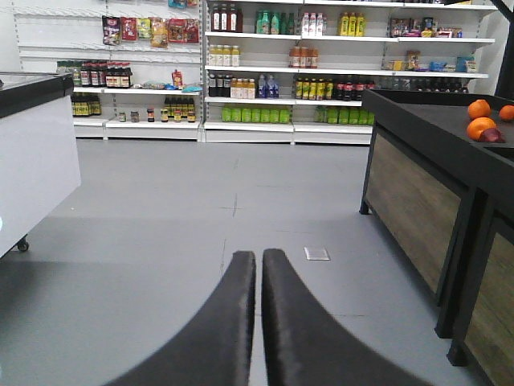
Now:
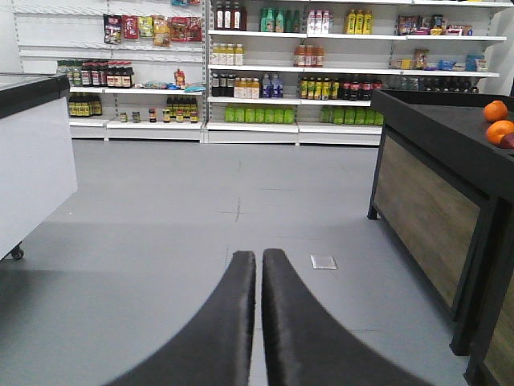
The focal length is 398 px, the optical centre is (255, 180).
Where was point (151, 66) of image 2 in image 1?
[149, 67]
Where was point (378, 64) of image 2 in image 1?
[371, 65]
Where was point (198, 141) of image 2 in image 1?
[196, 141]
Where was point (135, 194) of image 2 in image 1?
[134, 190]
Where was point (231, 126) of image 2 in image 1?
[228, 126]
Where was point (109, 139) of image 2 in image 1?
[108, 138]
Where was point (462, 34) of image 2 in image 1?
[452, 36]
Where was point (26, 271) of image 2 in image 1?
[31, 262]
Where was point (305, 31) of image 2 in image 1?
[300, 33]
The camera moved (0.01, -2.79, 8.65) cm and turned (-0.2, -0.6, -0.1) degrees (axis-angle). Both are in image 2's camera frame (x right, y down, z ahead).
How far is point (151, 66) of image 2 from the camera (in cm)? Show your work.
Match in image 1: (149, 67)
Lens distortion: small
Corrected for the turn = (149, 67) rotated by (0.2, 0.6, 0.1) degrees = (154, 66)
Parallax in x = 154 - 151 = 3 px, too small to triangulate
Estimated depth ≈ 406.1 cm
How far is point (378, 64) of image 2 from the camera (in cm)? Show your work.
Match in image 1: (371, 65)
Lens distortion: small
Corrected for the turn = (371, 65) rotated by (0.2, 0.6, 0.1) degrees = (376, 63)
Parallax in x = 376 - 378 = -2 px, too small to triangulate
Estimated depth ≈ 409.2 cm
